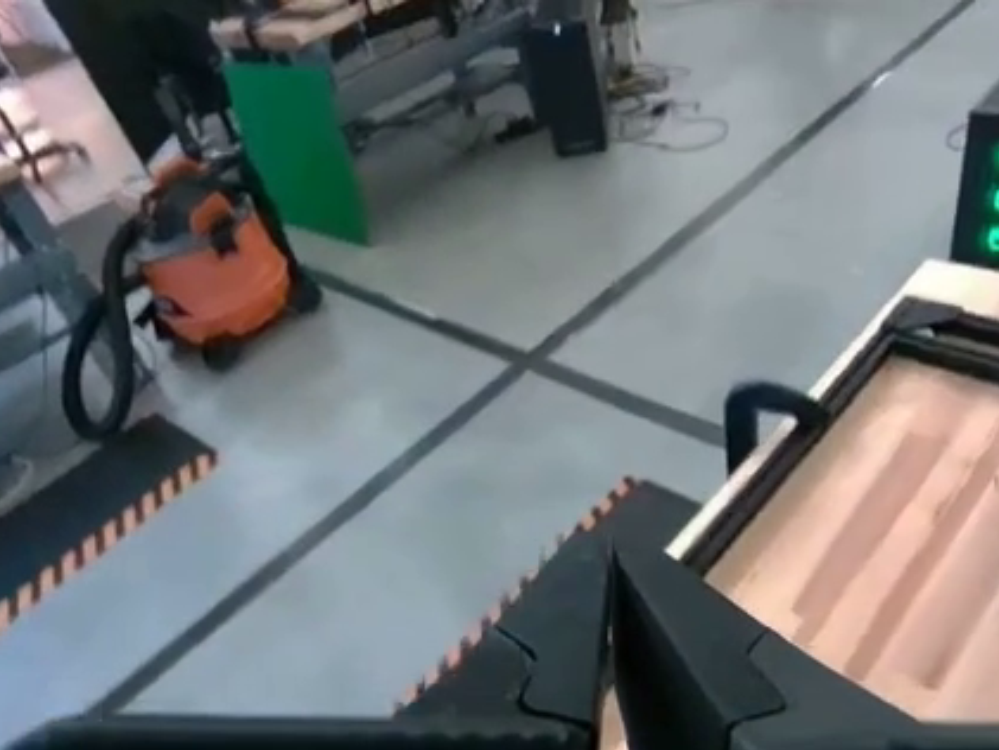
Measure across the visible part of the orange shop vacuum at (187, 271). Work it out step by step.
True span ≈ 85.5 cm
Endpoints: (68, 341), (277, 219)
Span in the image = √((277 − 68)² + (341 − 219)²) = 242 px
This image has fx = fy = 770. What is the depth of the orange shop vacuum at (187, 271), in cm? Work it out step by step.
Depth = focal length × true span / span in the image = 770 × 85.5 / 242 = 272.0 cm
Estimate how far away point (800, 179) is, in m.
3.063
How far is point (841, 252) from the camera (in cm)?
259.1
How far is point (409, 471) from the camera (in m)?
2.189
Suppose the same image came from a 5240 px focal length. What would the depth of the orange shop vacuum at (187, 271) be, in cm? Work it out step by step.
Depth = focal length × true span / span in the image = 5240 × 85.5 / 242 = 1851.3 cm
